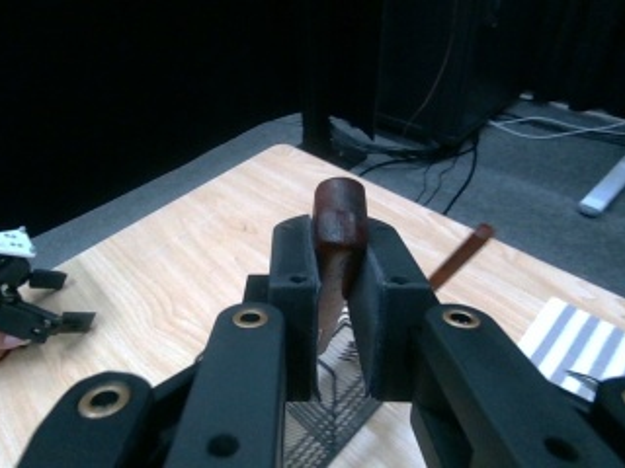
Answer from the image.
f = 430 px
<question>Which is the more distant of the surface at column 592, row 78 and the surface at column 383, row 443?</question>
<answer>the surface at column 592, row 78</answer>
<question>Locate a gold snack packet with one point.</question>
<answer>no gold snack packet in view</answer>
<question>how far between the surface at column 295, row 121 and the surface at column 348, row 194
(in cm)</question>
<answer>approx. 204.8 centimeters</answer>
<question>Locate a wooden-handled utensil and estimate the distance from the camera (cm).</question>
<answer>column 338, row 229, 9.2 centimeters</answer>
